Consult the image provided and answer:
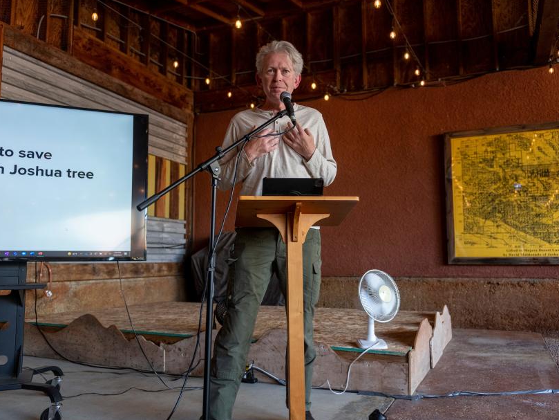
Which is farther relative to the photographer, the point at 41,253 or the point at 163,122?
the point at 163,122

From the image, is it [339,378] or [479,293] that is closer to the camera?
[339,378]

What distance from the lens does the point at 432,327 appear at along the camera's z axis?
3.73 m

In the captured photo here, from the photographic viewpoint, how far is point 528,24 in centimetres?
561

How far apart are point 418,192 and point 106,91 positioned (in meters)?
3.98

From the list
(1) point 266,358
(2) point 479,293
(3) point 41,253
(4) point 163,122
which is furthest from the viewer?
(4) point 163,122

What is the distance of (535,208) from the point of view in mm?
5418

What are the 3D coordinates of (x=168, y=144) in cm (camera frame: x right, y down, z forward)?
(-155, -91, 668)

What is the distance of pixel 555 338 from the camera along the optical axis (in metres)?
4.80

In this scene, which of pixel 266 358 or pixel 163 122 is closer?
pixel 266 358

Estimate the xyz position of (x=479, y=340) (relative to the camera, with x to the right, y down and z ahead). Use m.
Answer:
(1.94, 1.27, 4.71)

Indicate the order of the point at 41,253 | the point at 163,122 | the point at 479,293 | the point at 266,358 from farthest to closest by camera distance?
the point at 163,122
the point at 479,293
the point at 266,358
the point at 41,253

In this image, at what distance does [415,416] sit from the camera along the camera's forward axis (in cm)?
248

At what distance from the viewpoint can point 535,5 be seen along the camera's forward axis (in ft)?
17.9

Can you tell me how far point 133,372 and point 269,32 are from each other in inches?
204

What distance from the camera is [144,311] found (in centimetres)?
498

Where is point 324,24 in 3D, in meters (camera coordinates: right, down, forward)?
(0.62, -2.56, 6.66)

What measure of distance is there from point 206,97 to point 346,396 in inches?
210

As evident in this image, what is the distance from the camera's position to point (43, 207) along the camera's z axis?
2.60 meters

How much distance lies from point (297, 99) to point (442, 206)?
7.92ft

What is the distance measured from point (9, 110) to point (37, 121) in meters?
0.15

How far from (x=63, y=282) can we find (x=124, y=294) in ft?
2.88

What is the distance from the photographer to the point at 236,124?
2.49 metres
